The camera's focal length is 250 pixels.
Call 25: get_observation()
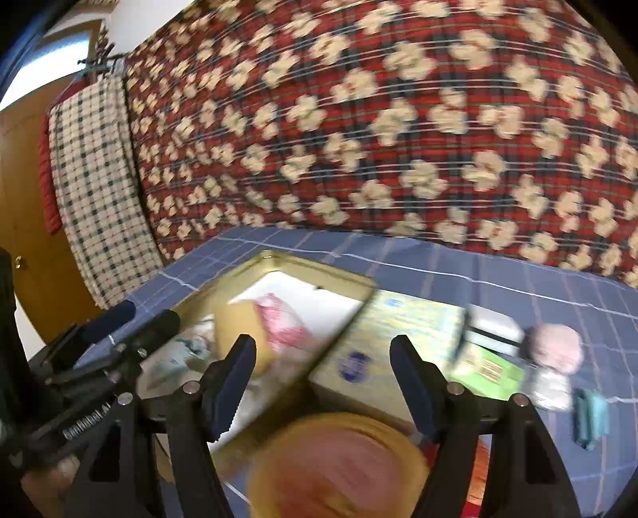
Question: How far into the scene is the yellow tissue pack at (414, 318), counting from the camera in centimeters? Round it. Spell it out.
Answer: Twenty-one centimetres.

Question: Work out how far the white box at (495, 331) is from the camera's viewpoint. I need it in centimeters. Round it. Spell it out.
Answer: Nineteen centimetres.

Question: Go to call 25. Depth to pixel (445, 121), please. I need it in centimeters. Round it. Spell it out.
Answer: Twenty-nine centimetres.

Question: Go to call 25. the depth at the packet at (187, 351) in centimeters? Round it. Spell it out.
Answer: Twenty-one centimetres.

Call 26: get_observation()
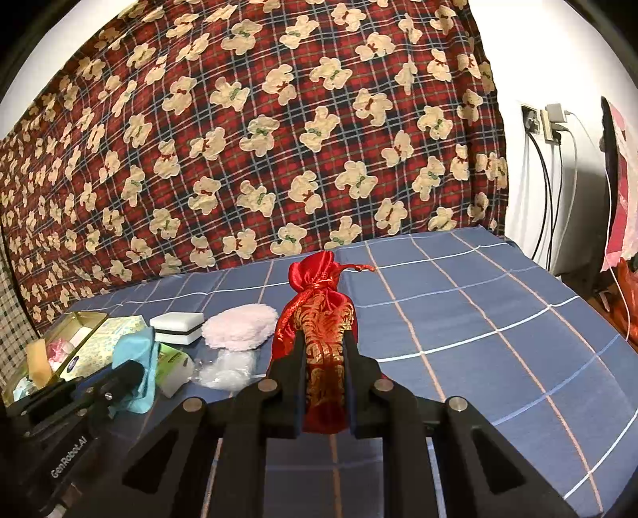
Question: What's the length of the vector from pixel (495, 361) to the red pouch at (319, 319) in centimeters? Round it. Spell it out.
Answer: Eighteen centimetres.

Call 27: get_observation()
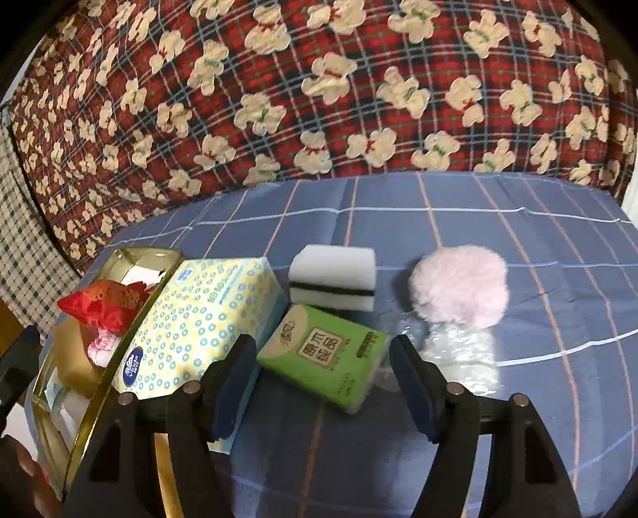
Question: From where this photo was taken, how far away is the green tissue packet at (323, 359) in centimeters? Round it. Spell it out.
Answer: Thirteen centimetres.

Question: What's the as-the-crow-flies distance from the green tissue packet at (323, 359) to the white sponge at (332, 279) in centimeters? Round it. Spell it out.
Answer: Five centimetres.

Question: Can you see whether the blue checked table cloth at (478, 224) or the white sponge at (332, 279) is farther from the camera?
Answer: The blue checked table cloth.

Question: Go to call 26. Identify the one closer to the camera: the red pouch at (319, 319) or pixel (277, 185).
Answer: The red pouch at (319, 319).

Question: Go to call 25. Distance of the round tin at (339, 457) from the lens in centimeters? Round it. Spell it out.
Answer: Twelve centimetres.

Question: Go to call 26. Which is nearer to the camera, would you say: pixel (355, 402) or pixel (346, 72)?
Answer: Pixel (355, 402).

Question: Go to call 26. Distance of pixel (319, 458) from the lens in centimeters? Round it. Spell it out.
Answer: Thirteen centimetres.

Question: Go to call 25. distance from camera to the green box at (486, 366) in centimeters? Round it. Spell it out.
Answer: Seventeen centimetres.

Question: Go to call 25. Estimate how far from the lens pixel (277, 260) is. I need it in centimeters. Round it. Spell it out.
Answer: Thirty-seven centimetres.

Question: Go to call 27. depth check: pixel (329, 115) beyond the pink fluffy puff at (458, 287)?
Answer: Yes.

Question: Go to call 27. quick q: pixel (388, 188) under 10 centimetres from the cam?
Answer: No.

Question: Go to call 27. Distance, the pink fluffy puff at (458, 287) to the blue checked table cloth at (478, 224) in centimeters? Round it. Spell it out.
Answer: Fourteen centimetres.

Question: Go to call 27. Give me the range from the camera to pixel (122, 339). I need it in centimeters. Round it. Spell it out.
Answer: Fourteen centimetres.

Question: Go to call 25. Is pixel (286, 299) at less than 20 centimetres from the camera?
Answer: No.

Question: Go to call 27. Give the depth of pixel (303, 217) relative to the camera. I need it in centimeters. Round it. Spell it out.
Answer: Twenty-nine centimetres.

